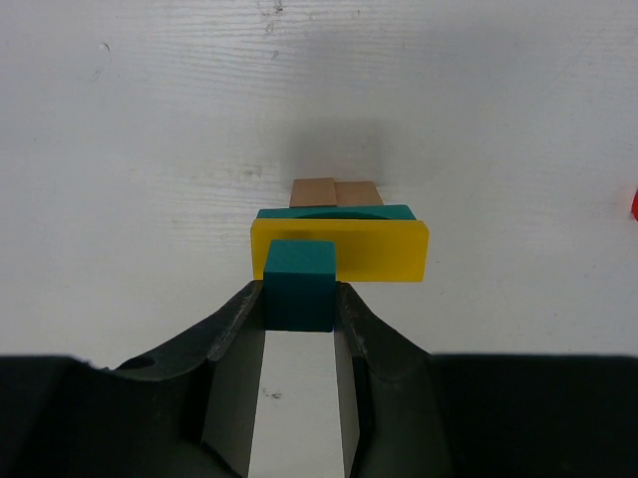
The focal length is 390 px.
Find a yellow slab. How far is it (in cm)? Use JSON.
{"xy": [379, 251], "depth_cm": 16.5}
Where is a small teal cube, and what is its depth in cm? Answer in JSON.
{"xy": [299, 279], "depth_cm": 13.3}
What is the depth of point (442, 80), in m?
0.22
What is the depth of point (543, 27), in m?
0.20
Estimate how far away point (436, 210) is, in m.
0.25
